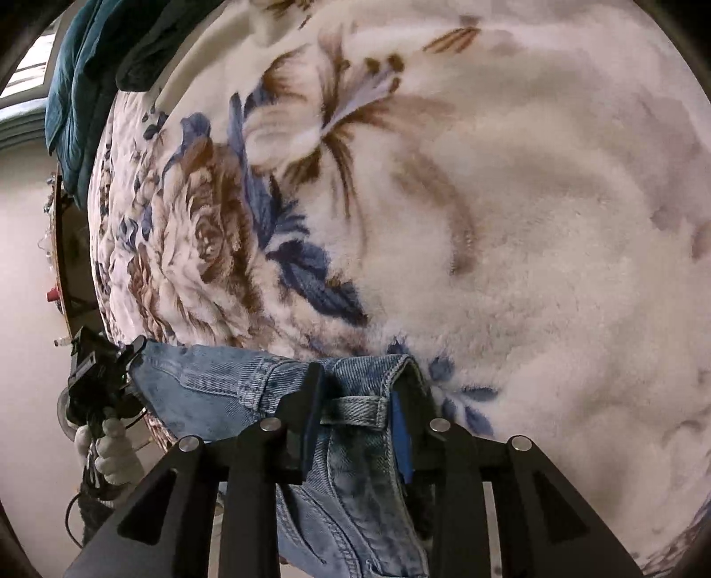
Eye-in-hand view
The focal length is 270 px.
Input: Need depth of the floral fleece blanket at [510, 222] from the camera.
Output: Depth: 8 centimeters.
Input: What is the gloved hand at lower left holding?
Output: Another black gripper device
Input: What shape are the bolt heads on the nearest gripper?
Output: They are round.
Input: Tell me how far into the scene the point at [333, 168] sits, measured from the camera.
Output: 10 centimeters from the camera.
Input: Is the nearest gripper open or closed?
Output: It is partly open, with fabric between its jaws.
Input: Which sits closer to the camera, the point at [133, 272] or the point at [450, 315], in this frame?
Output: Going with the point at [450, 315].
